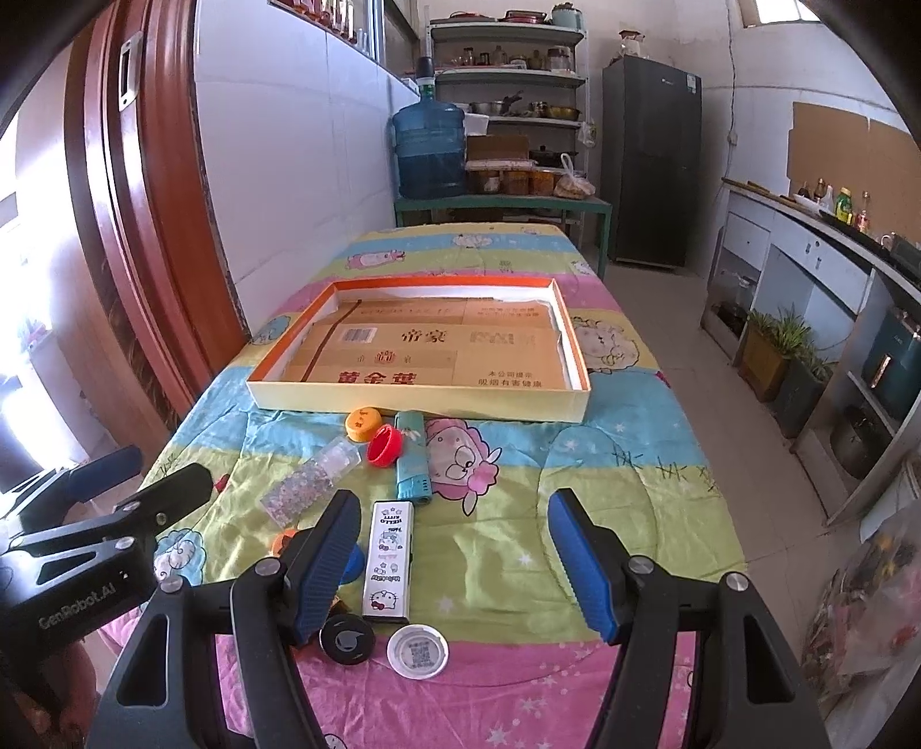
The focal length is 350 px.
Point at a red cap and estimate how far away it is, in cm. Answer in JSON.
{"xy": [385, 446], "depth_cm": 25.1}
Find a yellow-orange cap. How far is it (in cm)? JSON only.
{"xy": [362, 422], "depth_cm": 26.8}
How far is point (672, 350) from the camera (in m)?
1.271
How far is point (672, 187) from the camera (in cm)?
161.1
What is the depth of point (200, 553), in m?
0.187
